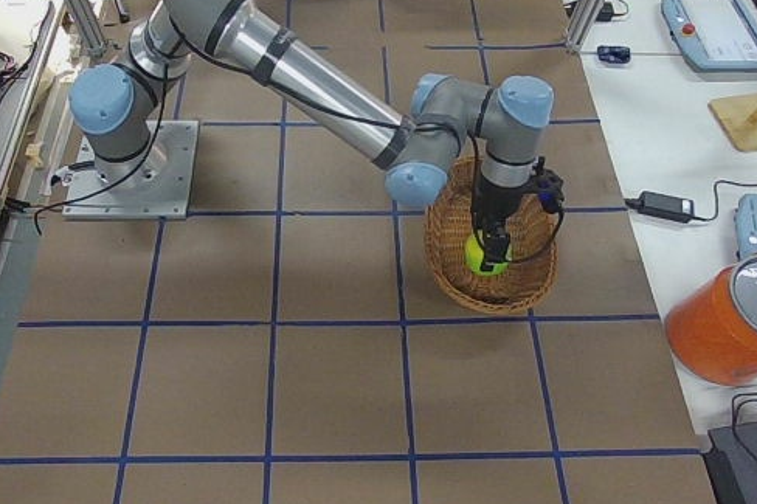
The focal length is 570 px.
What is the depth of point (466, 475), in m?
0.932
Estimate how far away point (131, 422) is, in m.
0.978
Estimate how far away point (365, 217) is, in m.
1.178
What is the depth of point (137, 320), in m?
1.067
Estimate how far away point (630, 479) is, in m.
0.925
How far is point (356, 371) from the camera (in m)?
1.019
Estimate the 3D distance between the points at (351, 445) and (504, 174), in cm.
50.6
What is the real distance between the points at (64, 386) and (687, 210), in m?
1.311
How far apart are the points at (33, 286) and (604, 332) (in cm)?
108.1
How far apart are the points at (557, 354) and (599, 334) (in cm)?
9.1
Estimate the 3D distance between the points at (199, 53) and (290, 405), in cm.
59.2
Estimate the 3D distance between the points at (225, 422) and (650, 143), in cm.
115.1
